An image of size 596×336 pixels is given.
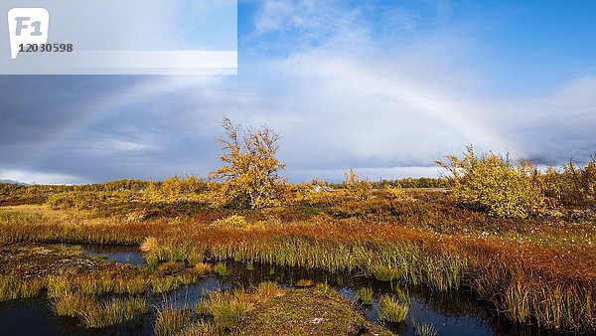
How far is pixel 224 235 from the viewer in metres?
18.5

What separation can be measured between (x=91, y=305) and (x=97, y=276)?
385 cm

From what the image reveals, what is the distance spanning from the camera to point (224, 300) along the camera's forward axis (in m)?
9.52

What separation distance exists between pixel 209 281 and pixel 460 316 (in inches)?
359

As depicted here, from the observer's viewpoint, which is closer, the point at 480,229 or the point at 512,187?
the point at 480,229

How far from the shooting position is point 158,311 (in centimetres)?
877

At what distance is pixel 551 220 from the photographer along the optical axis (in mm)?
21578

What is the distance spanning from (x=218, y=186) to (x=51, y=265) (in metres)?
22.1

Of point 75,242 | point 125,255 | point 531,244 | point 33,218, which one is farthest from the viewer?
point 33,218

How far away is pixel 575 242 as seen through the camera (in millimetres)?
13859

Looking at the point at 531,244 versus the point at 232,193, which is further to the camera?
the point at 232,193

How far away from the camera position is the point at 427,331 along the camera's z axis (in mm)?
7977

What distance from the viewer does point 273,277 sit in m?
13.6

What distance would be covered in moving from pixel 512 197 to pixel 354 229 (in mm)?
13320

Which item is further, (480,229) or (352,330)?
(480,229)

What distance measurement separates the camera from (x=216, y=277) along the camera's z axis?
13641 mm

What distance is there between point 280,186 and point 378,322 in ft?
87.4

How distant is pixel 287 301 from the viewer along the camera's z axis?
741 cm

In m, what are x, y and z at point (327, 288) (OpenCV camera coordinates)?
(1.00, 4.14, 11.07)

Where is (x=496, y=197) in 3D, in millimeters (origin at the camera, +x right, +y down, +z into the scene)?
(14163, 2094, 23078)

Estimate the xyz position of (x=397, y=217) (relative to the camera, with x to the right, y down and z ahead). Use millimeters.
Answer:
(7637, 3761, 24703)

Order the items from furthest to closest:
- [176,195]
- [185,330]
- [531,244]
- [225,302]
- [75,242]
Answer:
[176,195] > [75,242] > [531,244] > [225,302] > [185,330]

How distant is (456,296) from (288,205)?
24.9 m
